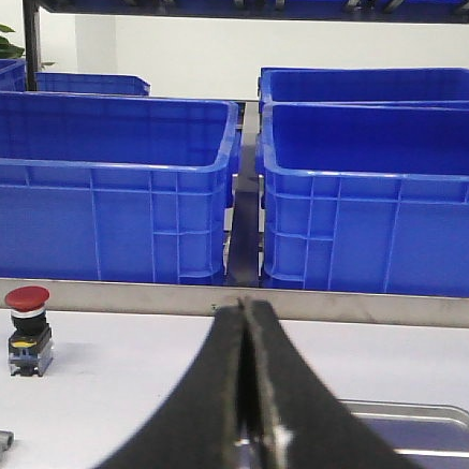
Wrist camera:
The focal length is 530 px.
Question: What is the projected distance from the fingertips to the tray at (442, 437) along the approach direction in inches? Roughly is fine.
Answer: About 9 in

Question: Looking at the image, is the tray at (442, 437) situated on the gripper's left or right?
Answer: Right

